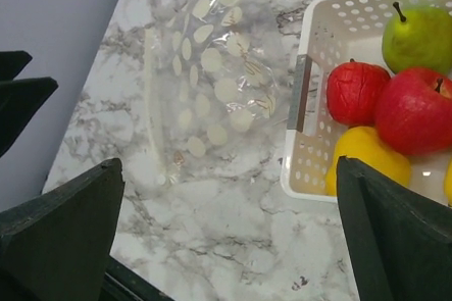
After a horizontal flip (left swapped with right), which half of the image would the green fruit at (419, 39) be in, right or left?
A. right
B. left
B
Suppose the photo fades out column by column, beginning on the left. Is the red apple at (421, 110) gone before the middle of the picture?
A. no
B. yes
A
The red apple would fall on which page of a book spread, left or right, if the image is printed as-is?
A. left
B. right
B
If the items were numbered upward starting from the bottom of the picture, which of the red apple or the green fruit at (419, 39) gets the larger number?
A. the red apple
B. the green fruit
B
